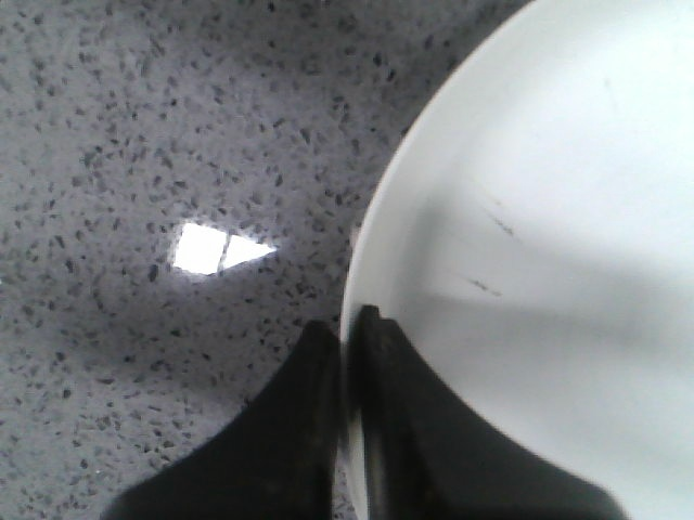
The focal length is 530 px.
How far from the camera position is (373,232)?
0.123m

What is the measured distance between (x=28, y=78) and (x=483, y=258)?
11.3 cm

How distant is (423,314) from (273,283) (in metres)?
0.037

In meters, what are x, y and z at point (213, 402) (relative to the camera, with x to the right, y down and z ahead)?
(-0.033, 0.041, 0.132)

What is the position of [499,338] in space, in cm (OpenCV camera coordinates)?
(3.7, 2.5, 13.1)

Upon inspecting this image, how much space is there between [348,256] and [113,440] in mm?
75

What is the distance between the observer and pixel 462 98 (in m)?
0.120

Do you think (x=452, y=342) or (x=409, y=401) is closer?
(x=409, y=401)

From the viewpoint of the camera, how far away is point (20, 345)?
13.1 cm

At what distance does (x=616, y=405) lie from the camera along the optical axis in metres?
0.132

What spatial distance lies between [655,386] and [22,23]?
0.561 ft

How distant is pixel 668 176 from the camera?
0.124m

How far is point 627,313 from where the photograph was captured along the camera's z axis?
129mm

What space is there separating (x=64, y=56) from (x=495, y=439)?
0.118 m

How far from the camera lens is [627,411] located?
133mm

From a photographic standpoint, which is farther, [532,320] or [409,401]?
[532,320]

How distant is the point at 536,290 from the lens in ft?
0.424

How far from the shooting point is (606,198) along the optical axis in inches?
4.93

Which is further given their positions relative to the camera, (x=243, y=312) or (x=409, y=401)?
(x=243, y=312)

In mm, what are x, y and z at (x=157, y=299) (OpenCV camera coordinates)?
(-46, 15, 128)

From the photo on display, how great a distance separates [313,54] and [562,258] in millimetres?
75
